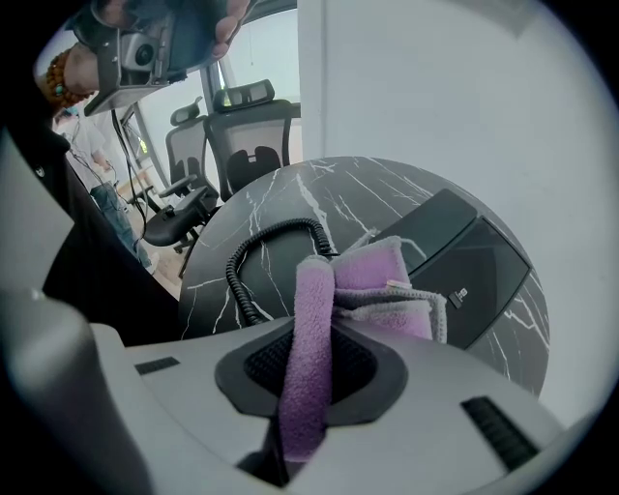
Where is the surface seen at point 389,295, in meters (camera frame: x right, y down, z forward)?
(0.056, 0.036, 0.096)

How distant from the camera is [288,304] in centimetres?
14.9

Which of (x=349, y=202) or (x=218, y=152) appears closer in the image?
(x=349, y=202)

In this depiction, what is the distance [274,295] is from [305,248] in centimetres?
7.5

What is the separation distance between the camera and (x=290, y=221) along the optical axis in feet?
0.74

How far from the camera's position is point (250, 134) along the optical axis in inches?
26.92

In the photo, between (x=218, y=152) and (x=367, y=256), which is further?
(x=218, y=152)

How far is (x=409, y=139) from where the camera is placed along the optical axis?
523 mm

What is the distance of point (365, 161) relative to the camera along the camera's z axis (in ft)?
1.50

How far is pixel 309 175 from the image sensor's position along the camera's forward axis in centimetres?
37.2

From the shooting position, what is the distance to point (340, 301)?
0.11m

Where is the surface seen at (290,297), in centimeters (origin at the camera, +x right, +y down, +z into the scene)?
(-2.4, 5.6, 15.5)

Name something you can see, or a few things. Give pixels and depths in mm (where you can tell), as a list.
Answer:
- marble counter (290, 189): 320 mm
- desk phone (463, 255)

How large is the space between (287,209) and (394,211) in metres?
0.20

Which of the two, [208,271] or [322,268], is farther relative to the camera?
[208,271]

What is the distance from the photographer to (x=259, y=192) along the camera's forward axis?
0.32 m

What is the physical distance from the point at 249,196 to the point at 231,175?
0.66 meters

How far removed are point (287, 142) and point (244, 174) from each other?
1.052 ft
